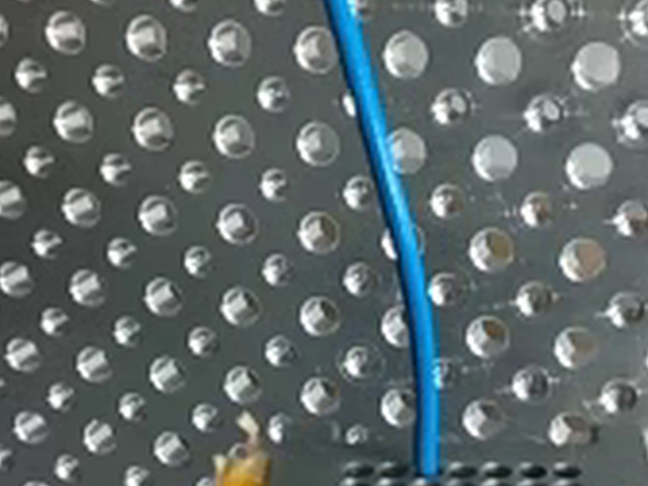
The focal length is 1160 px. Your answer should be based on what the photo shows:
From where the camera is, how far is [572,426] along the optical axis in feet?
0.833

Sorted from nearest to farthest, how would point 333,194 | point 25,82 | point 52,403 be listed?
point 333,194
point 25,82
point 52,403

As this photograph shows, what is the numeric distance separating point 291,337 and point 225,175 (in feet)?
0.132

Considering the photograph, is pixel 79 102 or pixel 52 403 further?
pixel 52 403

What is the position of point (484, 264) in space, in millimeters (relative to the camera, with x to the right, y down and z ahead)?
(35, 5, 252)

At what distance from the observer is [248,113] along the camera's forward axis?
0.863 feet

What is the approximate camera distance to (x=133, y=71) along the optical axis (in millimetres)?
271

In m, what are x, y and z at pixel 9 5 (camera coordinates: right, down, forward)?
(-0.070, -0.053, 0.278)

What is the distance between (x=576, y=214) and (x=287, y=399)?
0.277ft

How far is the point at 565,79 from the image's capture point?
235mm

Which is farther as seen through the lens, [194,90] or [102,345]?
[102,345]

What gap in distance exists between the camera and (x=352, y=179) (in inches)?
10.14

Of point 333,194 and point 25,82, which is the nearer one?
point 333,194

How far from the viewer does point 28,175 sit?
0.945 feet

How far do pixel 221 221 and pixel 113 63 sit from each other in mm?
42

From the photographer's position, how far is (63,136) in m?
0.282

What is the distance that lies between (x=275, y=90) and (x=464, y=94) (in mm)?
44

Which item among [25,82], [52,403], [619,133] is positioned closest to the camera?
[619,133]

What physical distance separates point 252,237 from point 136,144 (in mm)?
34

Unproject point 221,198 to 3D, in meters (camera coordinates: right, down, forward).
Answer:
(-0.023, -0.010, 0.271)

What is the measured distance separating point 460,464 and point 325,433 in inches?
6.23

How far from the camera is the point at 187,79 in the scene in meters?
0.268

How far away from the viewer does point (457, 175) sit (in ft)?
0.815
